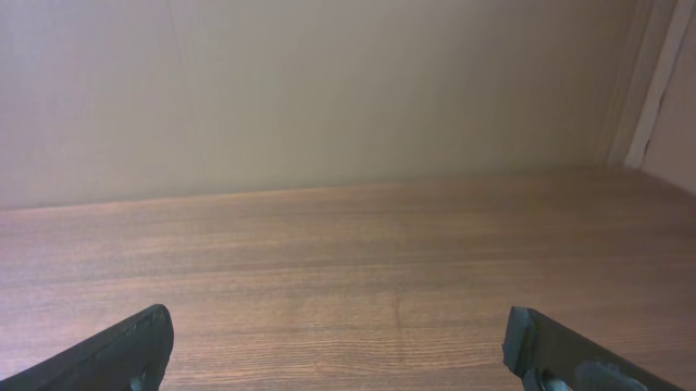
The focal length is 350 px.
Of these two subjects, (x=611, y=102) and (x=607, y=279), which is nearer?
(x=607, y=279)

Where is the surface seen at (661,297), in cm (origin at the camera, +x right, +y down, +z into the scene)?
(31.1, 10.0, 34.2)

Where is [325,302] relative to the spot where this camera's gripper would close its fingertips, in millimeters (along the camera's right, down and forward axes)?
(-19, 78, 273)

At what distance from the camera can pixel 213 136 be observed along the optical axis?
605mm

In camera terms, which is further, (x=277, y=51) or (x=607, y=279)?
(x=277, y=51)

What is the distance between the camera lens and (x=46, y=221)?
583 mm

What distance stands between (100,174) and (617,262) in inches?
30.97

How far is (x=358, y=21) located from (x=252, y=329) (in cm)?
45.7

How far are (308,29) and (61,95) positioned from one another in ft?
1.360

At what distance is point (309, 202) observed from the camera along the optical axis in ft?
1.908

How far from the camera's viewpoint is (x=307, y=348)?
0.316 m

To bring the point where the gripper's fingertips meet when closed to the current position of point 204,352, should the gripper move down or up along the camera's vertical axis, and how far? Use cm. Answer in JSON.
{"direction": "down", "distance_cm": 10.9}

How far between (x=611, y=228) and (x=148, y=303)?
572 mm

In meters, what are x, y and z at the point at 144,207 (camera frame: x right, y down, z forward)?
(-0.346, 0.023, 0.606)

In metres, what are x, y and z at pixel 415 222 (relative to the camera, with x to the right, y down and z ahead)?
(0.102, 0.039, 0.504)

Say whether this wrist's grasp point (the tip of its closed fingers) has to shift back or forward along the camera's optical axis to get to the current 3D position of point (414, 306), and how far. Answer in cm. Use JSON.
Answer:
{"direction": "forward", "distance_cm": 25.8}

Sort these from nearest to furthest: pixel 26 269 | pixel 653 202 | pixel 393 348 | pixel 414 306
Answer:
1. pixel 393 348
2. pixel 414 306
3. pixel 26 269
4. pixel 653 202

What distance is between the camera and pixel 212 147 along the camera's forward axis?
0.613 meters

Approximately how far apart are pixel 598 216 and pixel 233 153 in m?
0.573

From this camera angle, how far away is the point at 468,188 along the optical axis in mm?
589

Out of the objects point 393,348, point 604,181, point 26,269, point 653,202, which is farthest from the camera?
point 604,181

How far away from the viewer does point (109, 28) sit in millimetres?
528

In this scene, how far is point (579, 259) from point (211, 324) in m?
0.411

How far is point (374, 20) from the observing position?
538 mm

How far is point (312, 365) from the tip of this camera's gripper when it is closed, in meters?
0.234

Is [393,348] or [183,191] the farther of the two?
[183,191]

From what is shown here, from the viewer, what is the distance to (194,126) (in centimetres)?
59.6
